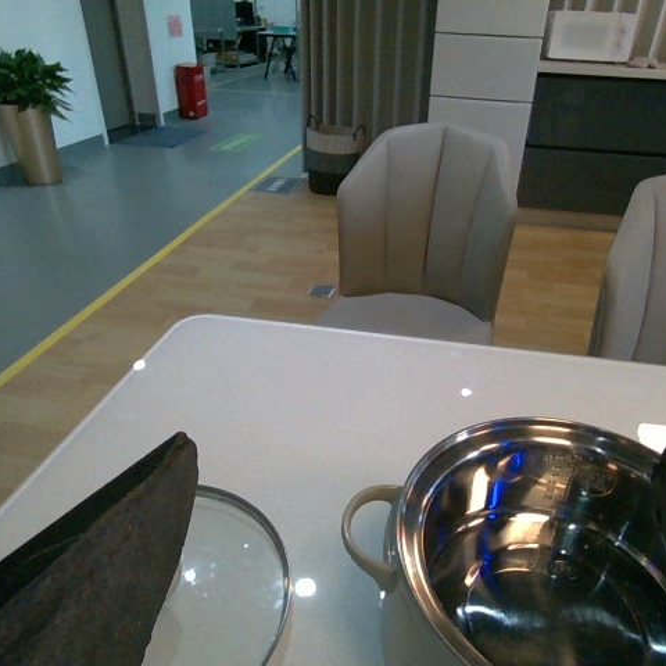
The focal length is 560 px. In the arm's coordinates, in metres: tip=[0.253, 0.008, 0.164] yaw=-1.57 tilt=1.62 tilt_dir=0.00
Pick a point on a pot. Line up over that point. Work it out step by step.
Pot: pixel (408, 527)
Spot straight below the gripper: below the picture
Gap right in the picture ~ 0.023 m
Gap up in the picture ~ 0.185 m
Picture right, in the arm's axes = (cos(yaw), sin(yaw)) = (cos(-1.57), sin(-1.57)) = (0.001, -1.000)
Picture up, in the arm's axes = (-sin(yaw), cos(yaw)) = (1.000, 0.001)
Move = gap right * picture right + gap up * picture up = 0.023 * (0.001, -1.000) + 0.185 * (1.000, 0.001) = (0.185, -0.023) m
New position = tip + move = (0.253, 0.008) + (0.185, -0.023) = (0.438, -0.015) m
Distance to move = sqrt(0.185**2 + (-0.023)**2) = 0.186 m
Lined up already (within 0.02 m)? 0.186 >= 0.02, so no
